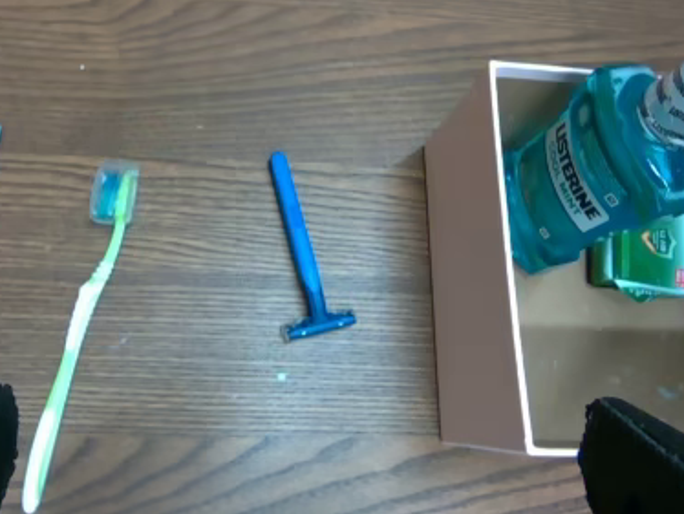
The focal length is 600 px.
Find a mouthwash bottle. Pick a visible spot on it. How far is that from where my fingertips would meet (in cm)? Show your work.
Where the fingertips would meet: pixel (290, 418), depth ≈ 9.5 cm
Mouthwash bottle: pixel (606, 172), depth ≈ 25.6 cm
Ahead = object depth - fingertip depth = 25.6 - 9.5 = 16.1 cm
Right of the fingertips ≈ 13.5 cm
Down from the fingertips ≈ -4.9 cm
Total distance = √(ahead² + right² + down²) = √(16.1² + 13.5² + (-4.9)²) = 21.6 cm
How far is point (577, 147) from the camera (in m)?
0.270
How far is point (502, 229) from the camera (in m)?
0.265
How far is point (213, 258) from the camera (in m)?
0.350
